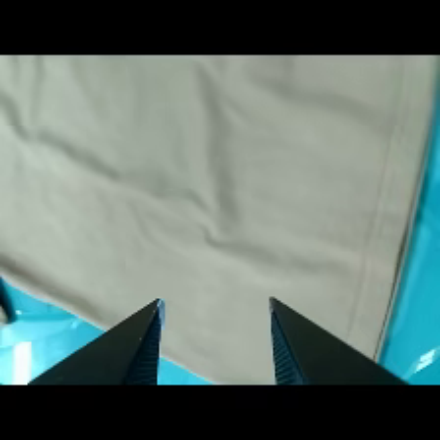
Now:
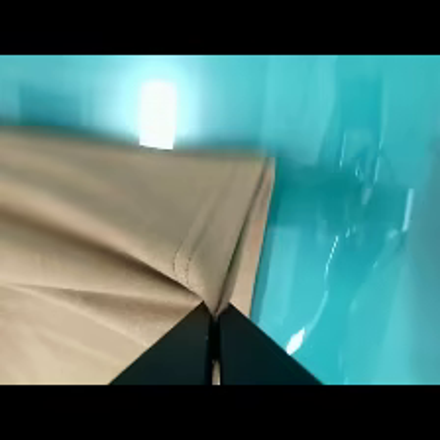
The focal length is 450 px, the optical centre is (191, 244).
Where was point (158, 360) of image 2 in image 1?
on the gripper
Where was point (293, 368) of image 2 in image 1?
on the gripper
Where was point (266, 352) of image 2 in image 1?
on the gripper
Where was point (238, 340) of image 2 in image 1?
on the gripper
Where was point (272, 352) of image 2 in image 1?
on the gripper
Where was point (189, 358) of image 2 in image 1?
on the gripper
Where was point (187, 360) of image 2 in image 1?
on the gripper
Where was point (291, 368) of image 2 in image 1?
on the gripper
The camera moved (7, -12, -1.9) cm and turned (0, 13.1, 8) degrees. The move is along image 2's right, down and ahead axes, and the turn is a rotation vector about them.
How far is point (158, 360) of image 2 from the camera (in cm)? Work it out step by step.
Same point in image 1: it moves with the camera, so can't triangulate
Depth: about 11.7 cm
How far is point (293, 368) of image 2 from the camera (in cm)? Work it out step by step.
Same point in image 1: it moves with the camera, so can't triangulate
Depth: about 11.3 cm
